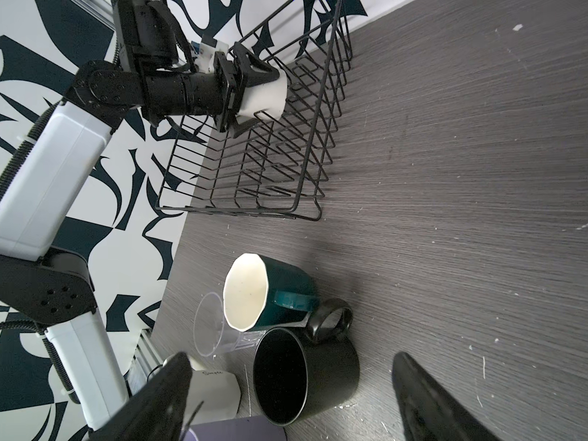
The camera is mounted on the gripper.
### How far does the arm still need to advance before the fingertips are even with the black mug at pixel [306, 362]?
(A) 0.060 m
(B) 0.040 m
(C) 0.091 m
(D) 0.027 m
C

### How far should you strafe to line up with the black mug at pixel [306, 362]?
0.010 m to the right.

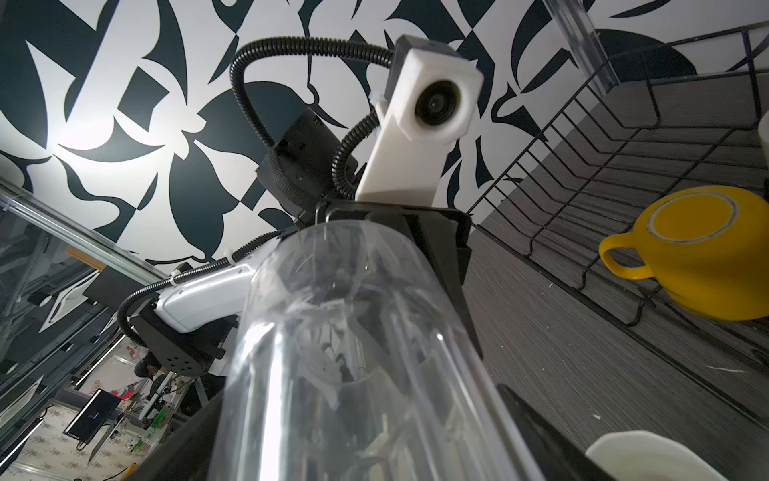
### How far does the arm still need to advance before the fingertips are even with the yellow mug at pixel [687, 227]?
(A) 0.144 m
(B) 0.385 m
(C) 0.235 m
A

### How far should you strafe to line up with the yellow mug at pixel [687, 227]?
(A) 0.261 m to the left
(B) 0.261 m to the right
B

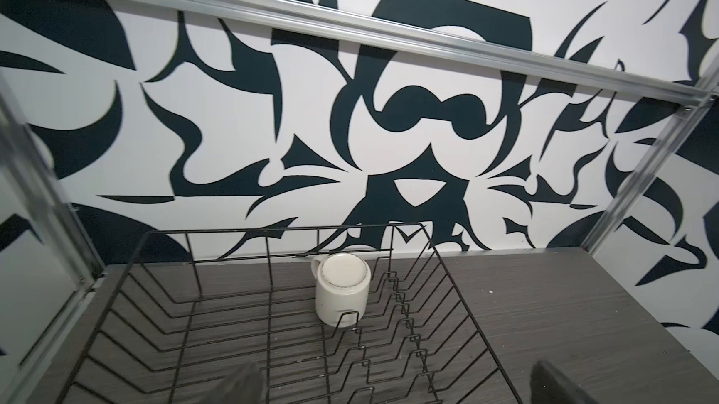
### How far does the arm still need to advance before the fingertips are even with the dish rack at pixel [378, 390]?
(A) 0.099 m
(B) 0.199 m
B

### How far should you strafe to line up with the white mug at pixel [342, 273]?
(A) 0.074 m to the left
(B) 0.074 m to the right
A

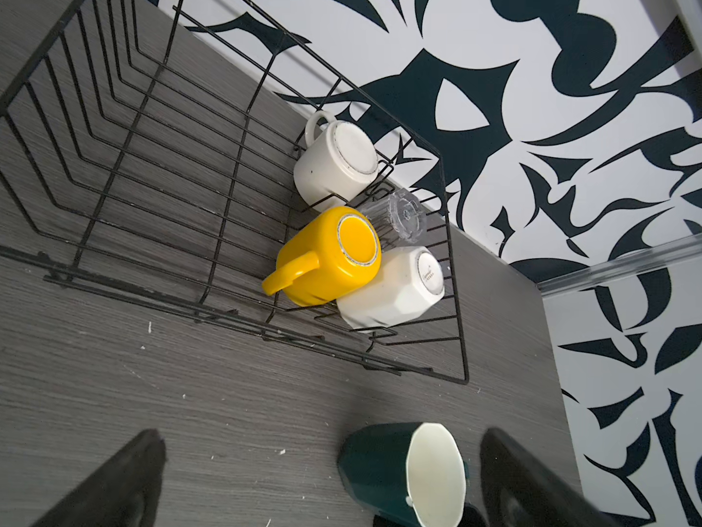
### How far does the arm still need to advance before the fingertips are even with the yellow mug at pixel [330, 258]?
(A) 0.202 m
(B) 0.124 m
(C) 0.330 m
A

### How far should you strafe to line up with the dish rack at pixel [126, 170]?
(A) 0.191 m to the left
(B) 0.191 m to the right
A

